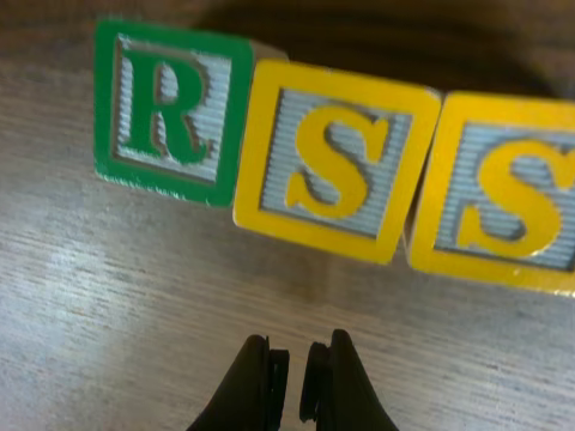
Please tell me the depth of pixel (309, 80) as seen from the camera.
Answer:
Roughly 6.4 centimeters.
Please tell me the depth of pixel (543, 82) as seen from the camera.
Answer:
Roughly 8.3 centimeters.
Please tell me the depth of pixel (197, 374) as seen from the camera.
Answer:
Roughly 12.8 centimeters.
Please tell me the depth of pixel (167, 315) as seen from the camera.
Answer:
Roughly 12.3 centimeters.
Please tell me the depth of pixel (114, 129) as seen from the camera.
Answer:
Roughly 7.3 centimeters.
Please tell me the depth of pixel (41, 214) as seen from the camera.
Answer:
Roughly 12.1 centimeters.
